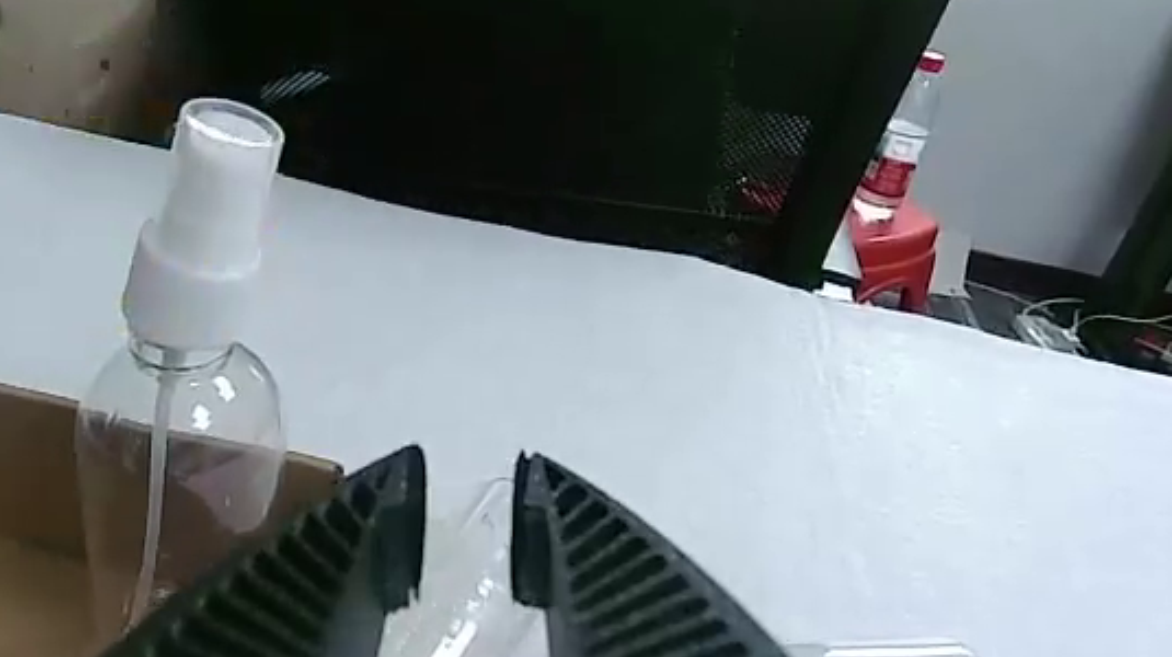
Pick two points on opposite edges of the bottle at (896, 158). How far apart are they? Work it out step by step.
Real size: about 20.9 cm
Endpoints: (870, 220), (941, 53)
Size in the image = sqrt((941 - 870)^2 + (220 - 53)^2) = 181 px
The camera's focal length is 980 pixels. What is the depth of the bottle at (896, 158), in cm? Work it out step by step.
Distance from the camera = focal length * real size / size in the image = 980 * 20.9 / 181 = 113.2 cm
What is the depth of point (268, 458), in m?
0.209
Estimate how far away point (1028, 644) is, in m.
0.295
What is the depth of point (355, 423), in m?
0.332
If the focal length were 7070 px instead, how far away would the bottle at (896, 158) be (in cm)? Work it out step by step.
Distance from the camera = focal length * real size / size in the image = 7070 * 20.9 / 181 = 816.4 cm
